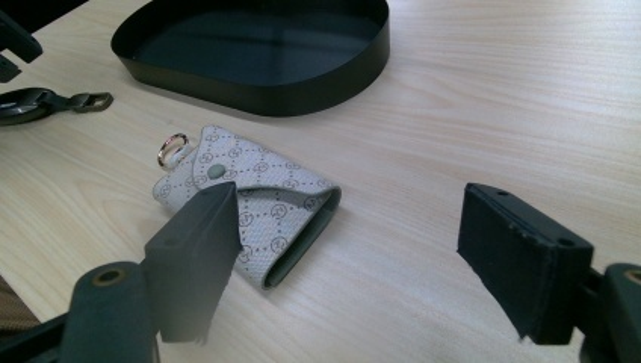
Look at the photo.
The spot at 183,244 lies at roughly 2.6 in from the camera.
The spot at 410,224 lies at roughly 6.9 in from the camera.
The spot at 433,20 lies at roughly 11.3 in from the camera.
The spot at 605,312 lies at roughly 2.4 in from the camera.
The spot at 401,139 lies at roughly 8.3 in from the camera.
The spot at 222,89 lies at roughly 10.0 in from the camera.
